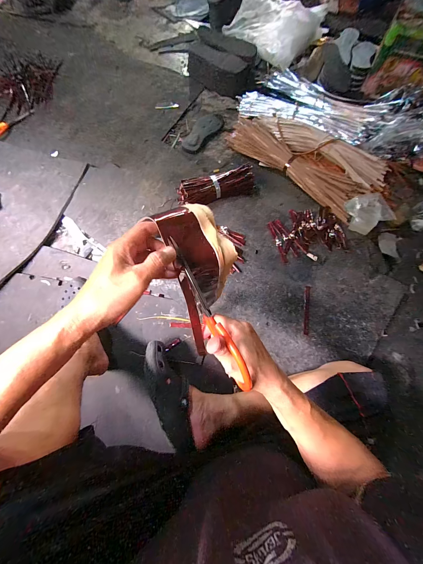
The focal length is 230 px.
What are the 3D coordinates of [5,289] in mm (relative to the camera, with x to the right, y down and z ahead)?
(-603, 21, 682)

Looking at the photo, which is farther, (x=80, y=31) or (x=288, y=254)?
(x=80, y=31)

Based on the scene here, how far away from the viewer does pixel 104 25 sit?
46.16 inches

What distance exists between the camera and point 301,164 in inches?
32.10

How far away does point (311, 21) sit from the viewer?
0.908 m

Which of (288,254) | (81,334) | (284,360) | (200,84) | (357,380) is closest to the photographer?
(81,334)

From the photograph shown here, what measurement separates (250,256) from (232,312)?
7.20 inches

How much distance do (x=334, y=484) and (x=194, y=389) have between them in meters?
0.318

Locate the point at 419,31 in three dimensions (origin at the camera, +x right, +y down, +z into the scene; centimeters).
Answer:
(67.4, -80.9, 75.5)

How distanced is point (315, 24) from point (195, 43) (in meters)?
0.527

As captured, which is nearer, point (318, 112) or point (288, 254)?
point (288, 254)

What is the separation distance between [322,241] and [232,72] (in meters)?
0.925

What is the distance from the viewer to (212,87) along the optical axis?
1056 mm

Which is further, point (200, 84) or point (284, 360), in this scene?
point (200, 84)

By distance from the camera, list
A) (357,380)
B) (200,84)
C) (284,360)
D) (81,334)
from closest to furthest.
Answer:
1. (81,334)
2. (357,380)
3. (284,360)
4. (200,84)

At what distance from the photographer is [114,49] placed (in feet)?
3.667

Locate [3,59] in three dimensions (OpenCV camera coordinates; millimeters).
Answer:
(-946, -1009, 1060)

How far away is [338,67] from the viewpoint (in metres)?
0.972

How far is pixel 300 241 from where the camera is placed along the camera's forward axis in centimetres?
71.1

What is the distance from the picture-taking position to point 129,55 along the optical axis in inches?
44.22

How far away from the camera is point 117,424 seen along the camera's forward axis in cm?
57.2

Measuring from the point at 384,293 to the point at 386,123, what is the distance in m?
0.608

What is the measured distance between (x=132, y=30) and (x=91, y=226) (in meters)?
1.138
